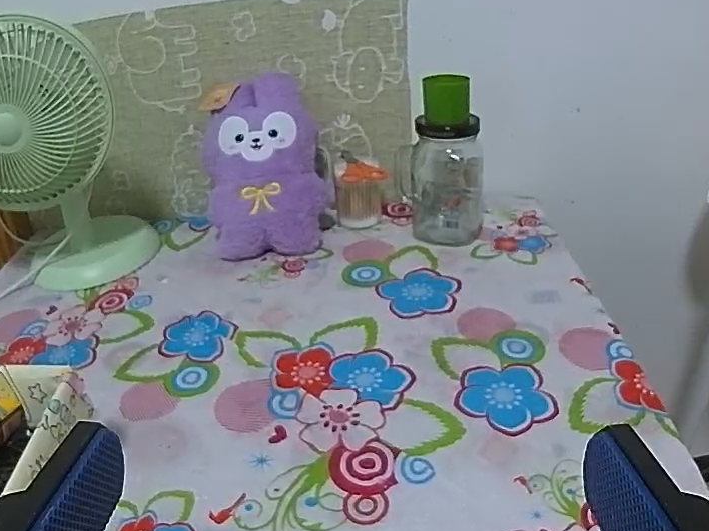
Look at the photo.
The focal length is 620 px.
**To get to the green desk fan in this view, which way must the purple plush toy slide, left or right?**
left

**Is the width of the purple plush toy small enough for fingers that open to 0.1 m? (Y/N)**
N

